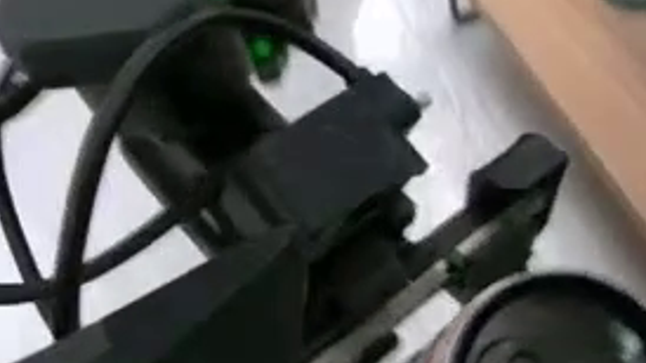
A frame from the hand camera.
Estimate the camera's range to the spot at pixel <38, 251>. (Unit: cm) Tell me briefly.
The spot at pixel <38, 251> is at a depth of 48 cm.
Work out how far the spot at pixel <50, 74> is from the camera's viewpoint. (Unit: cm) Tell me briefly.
From where the picture was taken, the spot at pixel <50, 74> is about 22 cm away.
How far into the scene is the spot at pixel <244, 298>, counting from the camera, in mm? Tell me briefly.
The camera is separated from the spot at pixel <244, 298> by 88 mm.
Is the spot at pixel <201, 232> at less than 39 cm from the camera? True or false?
true
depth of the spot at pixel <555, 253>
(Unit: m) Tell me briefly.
The spot at pixel <555, 253> is at a depth of 0.40 m.
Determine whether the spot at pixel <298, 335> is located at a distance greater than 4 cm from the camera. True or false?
true
